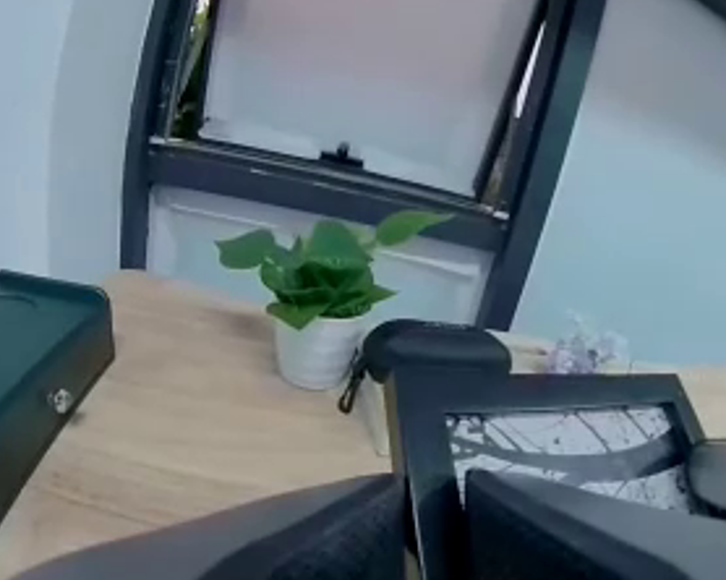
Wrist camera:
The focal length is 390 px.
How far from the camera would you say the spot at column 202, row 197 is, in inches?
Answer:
It's 36.2 inches away.
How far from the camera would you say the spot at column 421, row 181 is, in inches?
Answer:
It's 41.3 inches away.
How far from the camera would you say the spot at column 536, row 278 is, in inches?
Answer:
It's 40.1 inches away.
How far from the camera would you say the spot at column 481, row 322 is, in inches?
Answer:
It's 37.9 inches away.
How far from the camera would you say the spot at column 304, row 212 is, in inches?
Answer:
It's 36.2 inches away.
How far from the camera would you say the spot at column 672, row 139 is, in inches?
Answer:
It's 34.6 inches away.
